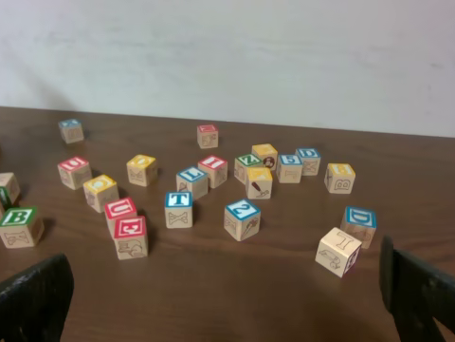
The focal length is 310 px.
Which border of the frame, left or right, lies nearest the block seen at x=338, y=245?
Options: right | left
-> right
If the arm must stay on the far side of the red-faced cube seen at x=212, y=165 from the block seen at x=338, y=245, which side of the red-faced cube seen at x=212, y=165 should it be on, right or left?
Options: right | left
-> left
